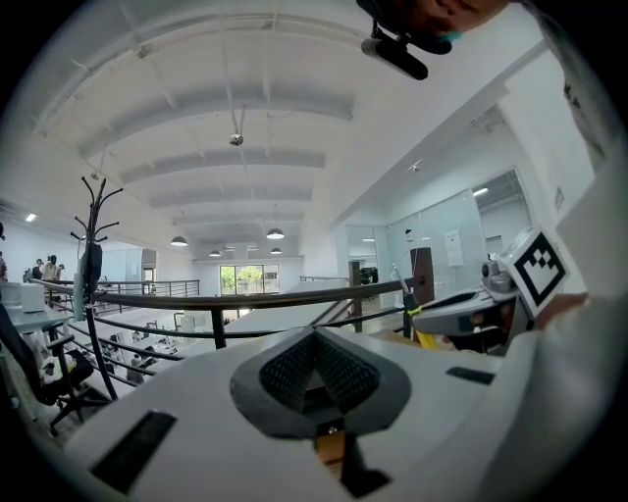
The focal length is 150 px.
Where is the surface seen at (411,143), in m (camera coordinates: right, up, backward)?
(0.939, 1.057, -1.095)

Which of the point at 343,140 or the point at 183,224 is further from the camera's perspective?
the point at 183,224

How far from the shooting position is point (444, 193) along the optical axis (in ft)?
7.582

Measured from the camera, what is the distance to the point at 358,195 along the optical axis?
213.5 centimetres

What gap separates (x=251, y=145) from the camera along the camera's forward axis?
9.127 ft

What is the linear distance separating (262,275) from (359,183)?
5761mm

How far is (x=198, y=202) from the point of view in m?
4.134

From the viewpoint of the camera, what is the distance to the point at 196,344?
1.769 metres

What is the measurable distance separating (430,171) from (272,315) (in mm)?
4043

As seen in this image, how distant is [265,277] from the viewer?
6.511 m

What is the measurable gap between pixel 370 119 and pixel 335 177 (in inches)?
56.62

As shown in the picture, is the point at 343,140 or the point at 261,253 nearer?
the point at 343,140

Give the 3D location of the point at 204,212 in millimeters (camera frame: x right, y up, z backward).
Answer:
(-4296, 1573, -4927)

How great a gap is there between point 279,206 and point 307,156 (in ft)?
8.186

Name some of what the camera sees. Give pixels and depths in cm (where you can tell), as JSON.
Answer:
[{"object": "coat stand", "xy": [89, 254]}, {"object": "office chair", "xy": [47, 394]}, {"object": "white ribbed ceiling", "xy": [246, 107]}, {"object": "black railing", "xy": [246, 299], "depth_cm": 84.4}]

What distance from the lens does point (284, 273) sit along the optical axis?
22.216 feet

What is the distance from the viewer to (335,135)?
2.709 m

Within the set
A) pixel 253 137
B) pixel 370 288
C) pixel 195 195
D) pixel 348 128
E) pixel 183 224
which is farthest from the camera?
pixel 183 224
